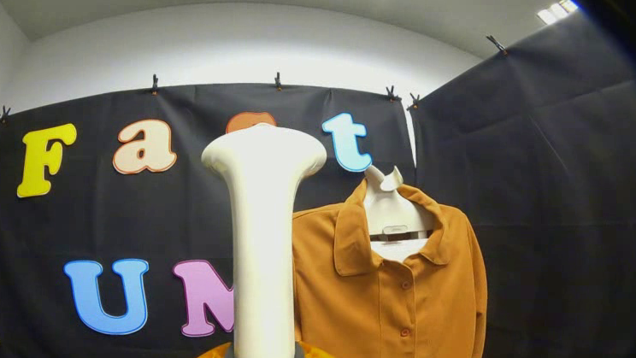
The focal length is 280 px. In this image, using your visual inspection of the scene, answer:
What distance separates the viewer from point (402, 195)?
0.516 m

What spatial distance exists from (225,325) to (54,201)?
2.609 ft

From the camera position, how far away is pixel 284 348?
100 mm

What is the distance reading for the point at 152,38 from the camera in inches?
42.82

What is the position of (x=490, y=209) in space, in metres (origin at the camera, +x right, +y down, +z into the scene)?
(0.620, 0.093, 0.858)

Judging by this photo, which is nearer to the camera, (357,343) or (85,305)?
(357,343)

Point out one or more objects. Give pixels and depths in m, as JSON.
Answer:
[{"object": "garment steamer", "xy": [262, 244], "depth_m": 0.127}]

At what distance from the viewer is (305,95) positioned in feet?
3.817

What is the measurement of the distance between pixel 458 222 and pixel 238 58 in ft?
3.910

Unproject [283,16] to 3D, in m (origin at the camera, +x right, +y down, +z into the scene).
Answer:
(-0.151, -1.204, 1.496)

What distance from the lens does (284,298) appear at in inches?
4.64

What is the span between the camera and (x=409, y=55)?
1799mm

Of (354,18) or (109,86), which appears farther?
(354,18)

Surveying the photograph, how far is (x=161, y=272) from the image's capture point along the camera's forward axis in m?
0.739

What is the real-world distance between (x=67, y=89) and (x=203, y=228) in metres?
0.998

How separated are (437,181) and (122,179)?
1.241 metres

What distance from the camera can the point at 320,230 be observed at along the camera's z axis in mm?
436

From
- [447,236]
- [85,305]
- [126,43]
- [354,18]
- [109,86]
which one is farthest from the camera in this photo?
[354,18]
